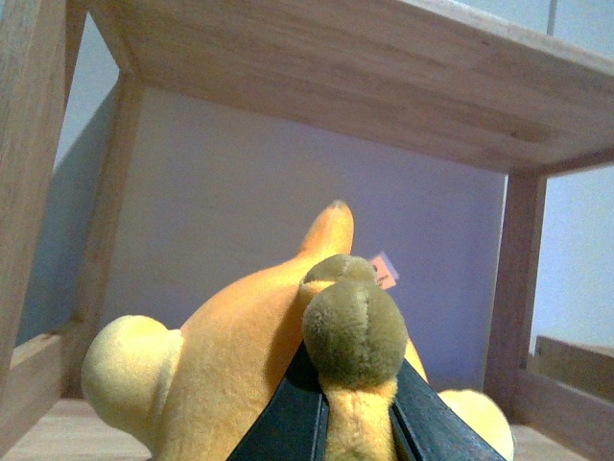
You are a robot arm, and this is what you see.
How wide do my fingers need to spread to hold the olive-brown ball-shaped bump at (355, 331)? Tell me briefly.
About 2.0 cm, judging by the image.
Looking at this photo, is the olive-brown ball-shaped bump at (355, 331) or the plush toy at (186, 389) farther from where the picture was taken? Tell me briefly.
Farther: the plush toy
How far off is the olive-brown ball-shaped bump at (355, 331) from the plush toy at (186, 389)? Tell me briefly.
roughly 8.0 cm
